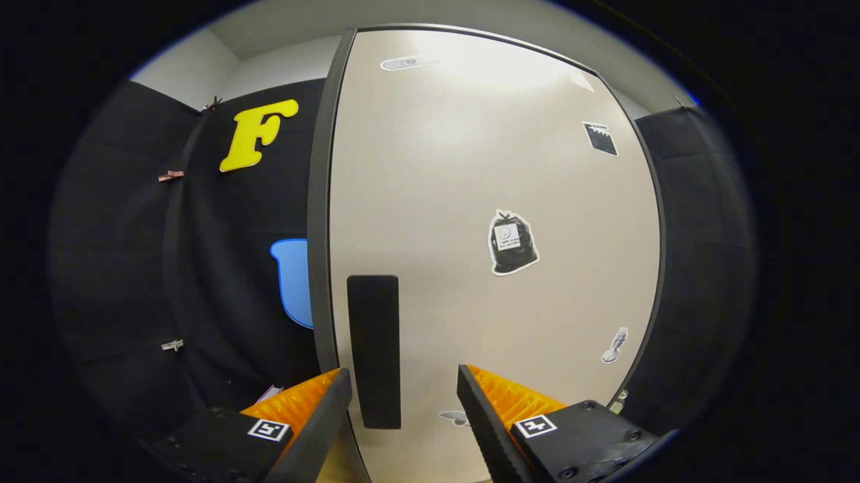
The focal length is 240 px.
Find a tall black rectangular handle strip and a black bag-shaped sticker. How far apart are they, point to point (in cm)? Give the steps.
Tall black rectangular handle strip: pixel (373, 351), depth ≈ 16.9 cm
Black bag-shaped sticker: pixel (512, 243), depth ≈ 16.7 cm
Difference across the image ≈ 13.7 cm
Depth difference = 16.9 - 16.7 = 0.2 cm
Straight-line distance = √(difference across the image² + depth difference²) = √(13.7² + 0.2²) = 13.7 cm
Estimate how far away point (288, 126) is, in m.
0.636
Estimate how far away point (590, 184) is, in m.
0.160
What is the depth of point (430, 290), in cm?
17.2
